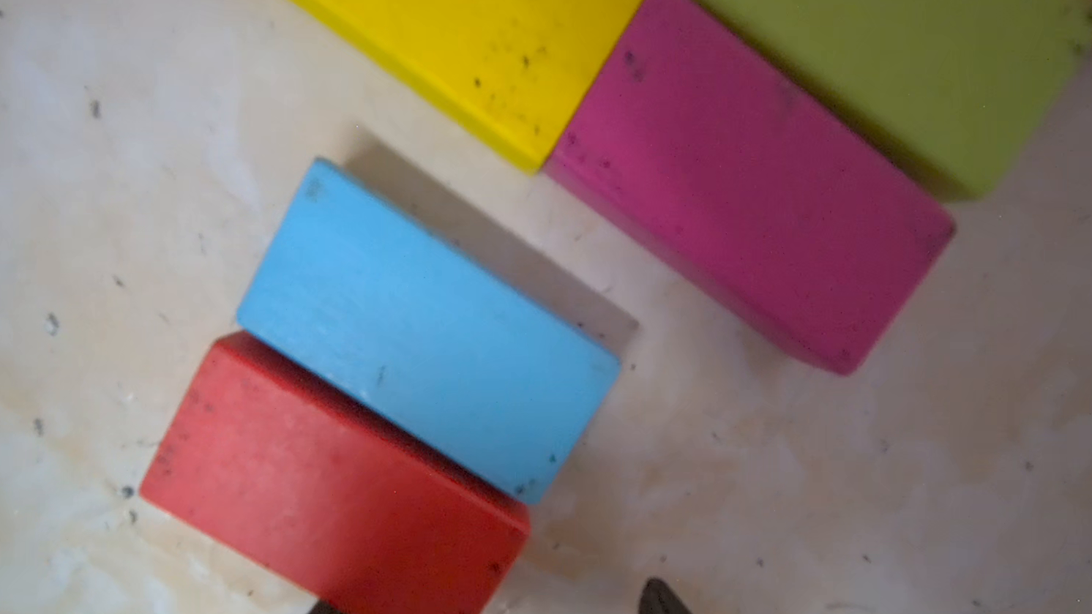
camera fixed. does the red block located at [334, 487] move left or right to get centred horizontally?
right
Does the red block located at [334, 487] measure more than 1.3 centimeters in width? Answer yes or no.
Yes
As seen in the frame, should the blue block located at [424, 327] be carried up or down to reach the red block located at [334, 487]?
down
